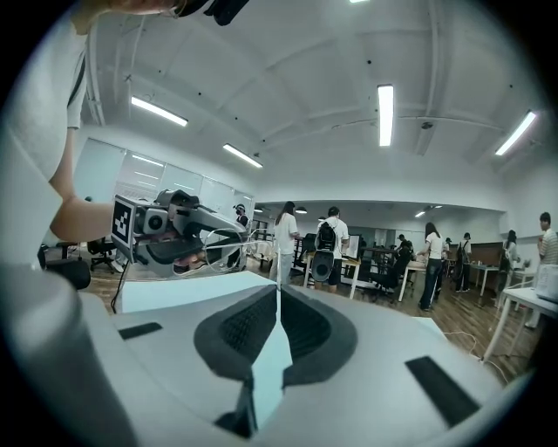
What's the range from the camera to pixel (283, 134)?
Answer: Approx. 3.39 meters
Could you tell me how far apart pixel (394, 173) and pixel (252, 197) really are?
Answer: Approx. 4.86 meters
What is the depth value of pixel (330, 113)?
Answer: Approx. 2.35 meters
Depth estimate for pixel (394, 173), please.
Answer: Approx. 2.56 meters
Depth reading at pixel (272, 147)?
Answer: Approx. 4.03 meters
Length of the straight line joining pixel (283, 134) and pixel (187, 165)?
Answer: Approx. 3.08 meters
